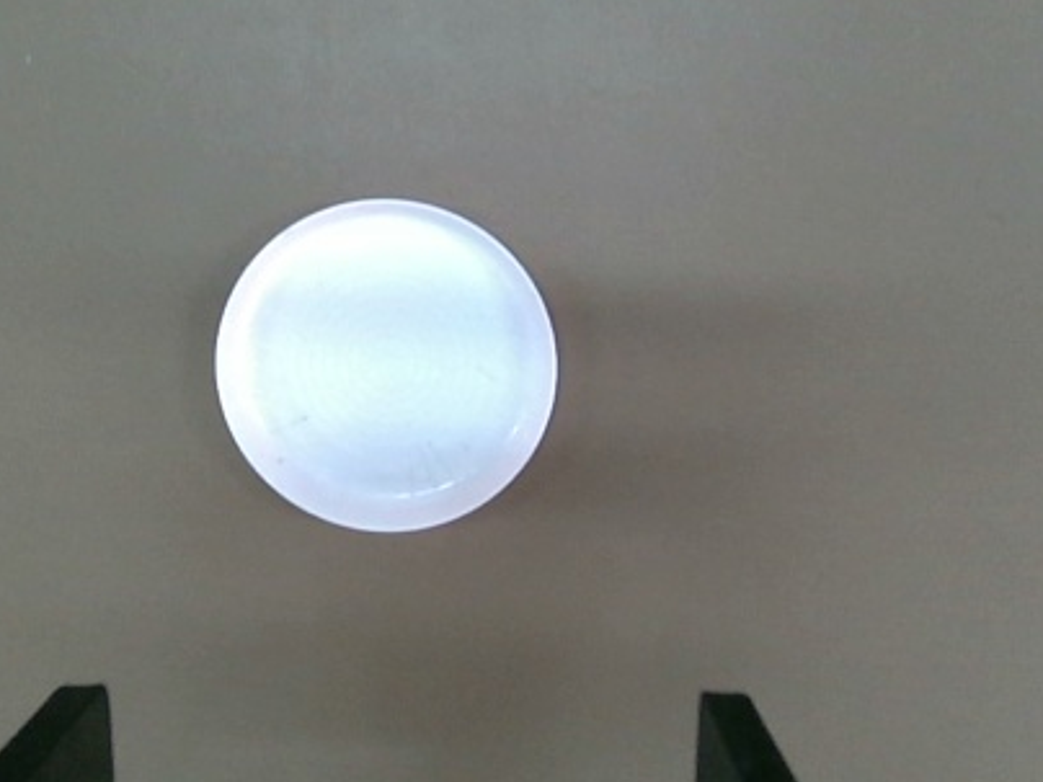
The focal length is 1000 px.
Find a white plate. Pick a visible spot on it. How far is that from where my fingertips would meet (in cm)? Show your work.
Where the fingertips would meet: at (413, 716), depth ≈ 16.4 cm
White plate: at (383, 349), depth ≈ 55.6 cm
Forward = object depth - fingertip depth = 55.6 - 16.4 = 39.2 cm
Right of the fingertips ≈ -4.2 cm
Down from the fingertips ≈ -6.1 cm
Distance = √(forward² + right² + down²) = √(39.2² + (-4.2)² + (-6.1)²) = 39.9 cm
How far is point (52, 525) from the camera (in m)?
0.579
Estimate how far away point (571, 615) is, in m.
0.590
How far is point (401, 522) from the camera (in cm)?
56.5
